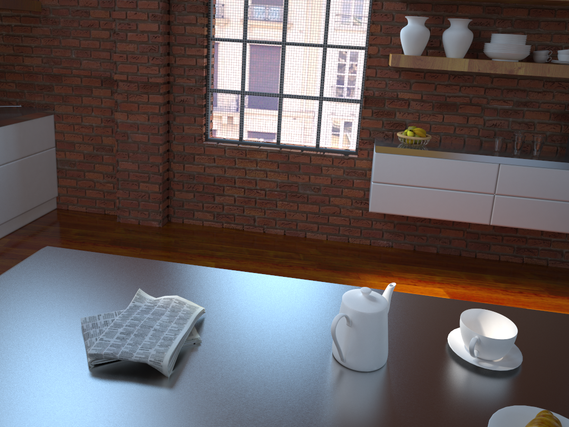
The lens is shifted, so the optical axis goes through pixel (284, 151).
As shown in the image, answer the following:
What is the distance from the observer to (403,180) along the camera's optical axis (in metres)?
3.34

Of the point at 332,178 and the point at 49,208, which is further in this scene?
the point at 49,208

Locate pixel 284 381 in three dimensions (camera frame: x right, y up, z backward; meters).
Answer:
(0.00, -0.44, -0.95)

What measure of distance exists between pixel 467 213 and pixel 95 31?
3.08 metres

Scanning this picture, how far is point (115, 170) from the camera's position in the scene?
4.05 m

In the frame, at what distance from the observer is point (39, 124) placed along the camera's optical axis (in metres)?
3.86

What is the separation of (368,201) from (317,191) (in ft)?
1.30

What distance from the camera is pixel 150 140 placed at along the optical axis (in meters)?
3.80

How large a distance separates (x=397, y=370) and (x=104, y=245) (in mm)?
2998

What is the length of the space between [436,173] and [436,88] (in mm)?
638

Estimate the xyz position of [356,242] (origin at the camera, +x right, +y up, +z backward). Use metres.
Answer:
(0.57, -0.71, -3.85)

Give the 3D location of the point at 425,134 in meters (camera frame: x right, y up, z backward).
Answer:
(0.98, 0.12, -3.40)

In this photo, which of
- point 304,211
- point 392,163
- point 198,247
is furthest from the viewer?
point 304,211

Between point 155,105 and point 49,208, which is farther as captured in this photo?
point 49,208

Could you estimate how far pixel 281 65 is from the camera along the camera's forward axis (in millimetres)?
3726

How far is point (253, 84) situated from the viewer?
23.7 ft

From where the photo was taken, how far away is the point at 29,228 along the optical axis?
3773mm

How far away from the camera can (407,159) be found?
3307 mm

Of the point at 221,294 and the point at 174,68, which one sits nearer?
the point at 221,294

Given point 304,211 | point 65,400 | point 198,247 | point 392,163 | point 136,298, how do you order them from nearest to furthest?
point 65,400 → point 136,298 → point 392,163 → point 198,247 → point 304,211

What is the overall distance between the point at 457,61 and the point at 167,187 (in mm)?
2397

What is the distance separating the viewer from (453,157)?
10.7 ft

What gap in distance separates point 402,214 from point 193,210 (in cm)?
169
